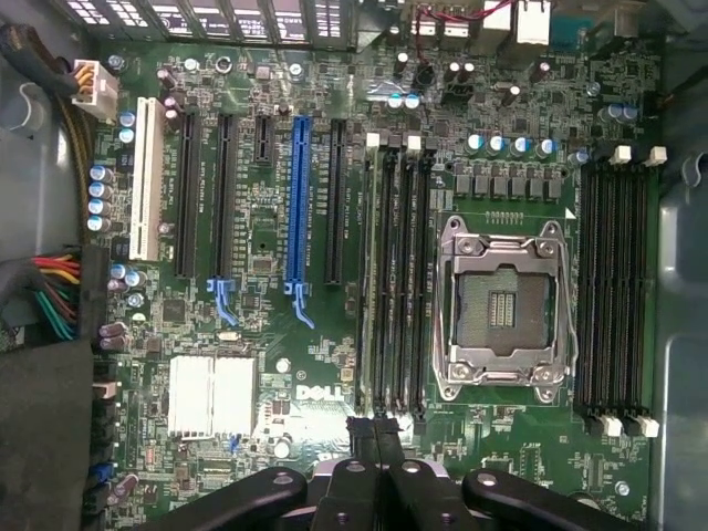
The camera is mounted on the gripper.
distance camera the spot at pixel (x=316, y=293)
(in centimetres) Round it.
roughly 24 centimeters

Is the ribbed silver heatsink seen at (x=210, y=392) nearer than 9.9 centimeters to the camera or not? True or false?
false

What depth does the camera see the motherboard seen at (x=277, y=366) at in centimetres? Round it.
roughly 24 centimeters

